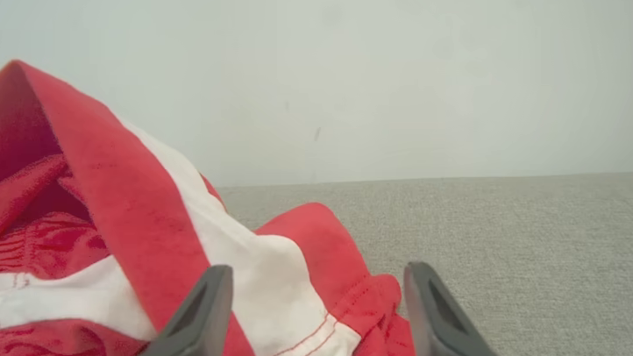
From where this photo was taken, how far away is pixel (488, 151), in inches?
About 20.6 inches
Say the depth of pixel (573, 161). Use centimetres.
About 50.8 centimetres
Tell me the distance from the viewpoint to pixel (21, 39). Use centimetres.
About 57.9 centimetres
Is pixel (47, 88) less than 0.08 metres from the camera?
No
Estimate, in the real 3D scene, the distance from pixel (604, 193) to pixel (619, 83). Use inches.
About 8.4 inches
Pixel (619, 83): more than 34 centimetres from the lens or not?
Yes
